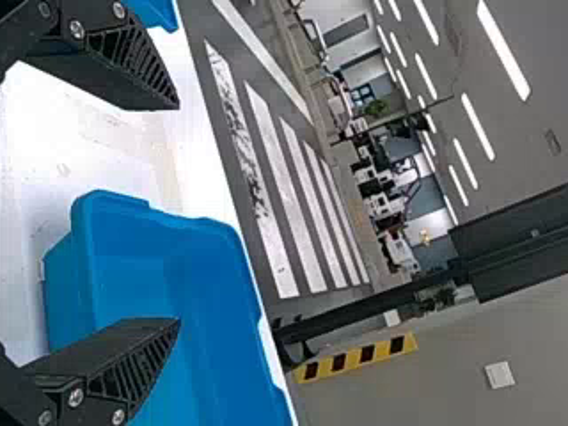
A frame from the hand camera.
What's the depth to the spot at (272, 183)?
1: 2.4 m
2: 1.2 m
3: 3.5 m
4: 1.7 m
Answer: 3: 3.5 m
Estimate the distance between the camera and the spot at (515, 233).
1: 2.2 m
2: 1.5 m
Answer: 2: 1.5 m
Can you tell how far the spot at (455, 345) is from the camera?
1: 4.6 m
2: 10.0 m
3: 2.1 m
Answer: 3: 2.1 m
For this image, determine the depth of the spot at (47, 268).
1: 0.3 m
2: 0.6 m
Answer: 1: 0.3 m
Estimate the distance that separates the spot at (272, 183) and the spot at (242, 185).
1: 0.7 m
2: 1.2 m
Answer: 1: 0.7 m
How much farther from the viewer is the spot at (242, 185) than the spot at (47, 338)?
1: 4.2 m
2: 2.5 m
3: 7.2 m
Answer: 2: 2.5 m
